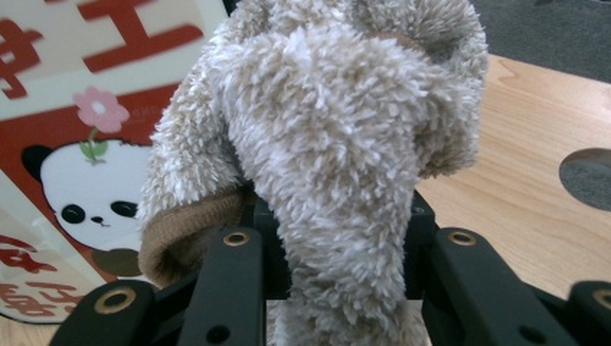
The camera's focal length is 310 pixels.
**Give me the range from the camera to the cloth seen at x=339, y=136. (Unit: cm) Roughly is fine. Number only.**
7

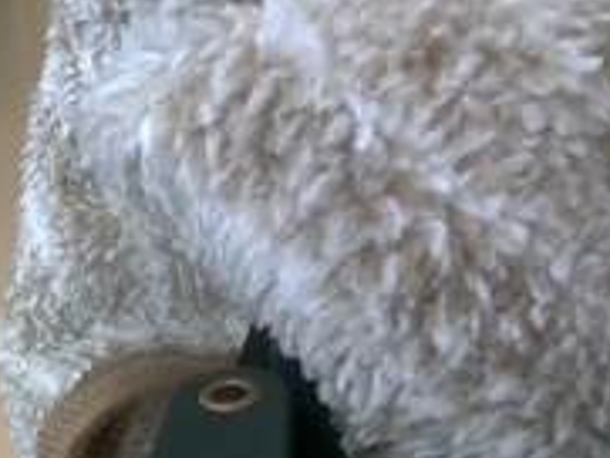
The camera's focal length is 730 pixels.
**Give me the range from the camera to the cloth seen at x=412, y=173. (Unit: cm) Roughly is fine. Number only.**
7

